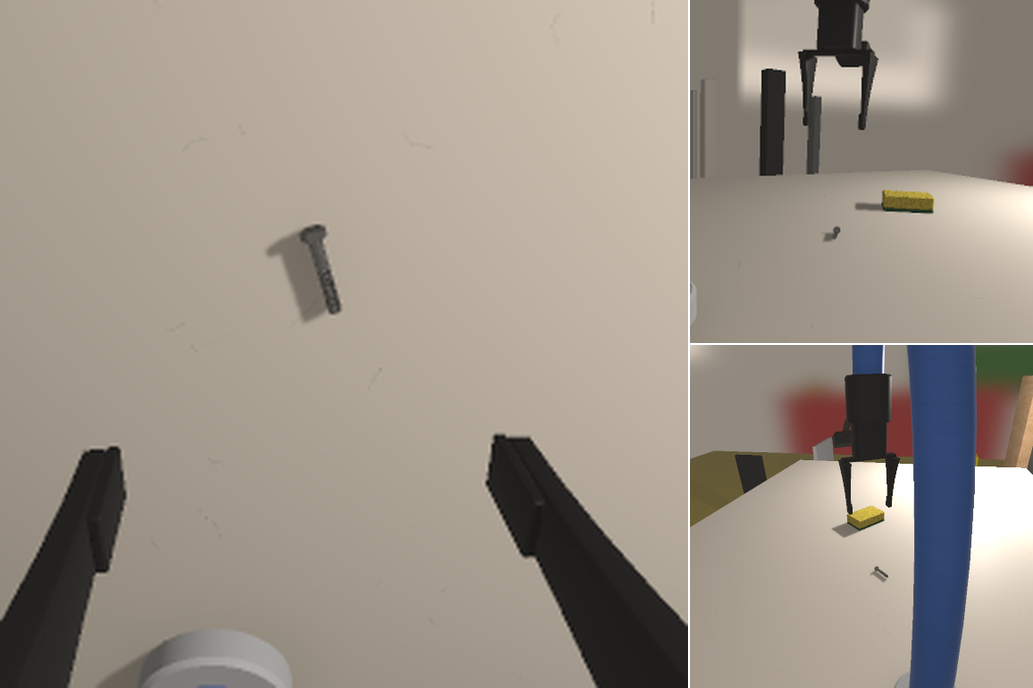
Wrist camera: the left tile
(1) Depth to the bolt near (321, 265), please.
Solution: About 265 millimeters from the camera.
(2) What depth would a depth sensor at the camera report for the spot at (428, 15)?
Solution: 232 millimeters from the camera.
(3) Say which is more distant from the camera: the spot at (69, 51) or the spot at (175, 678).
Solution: The spot at (175, 678) is deeper.
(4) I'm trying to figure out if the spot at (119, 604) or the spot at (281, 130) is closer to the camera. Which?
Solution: It's the spot at (281, 130).
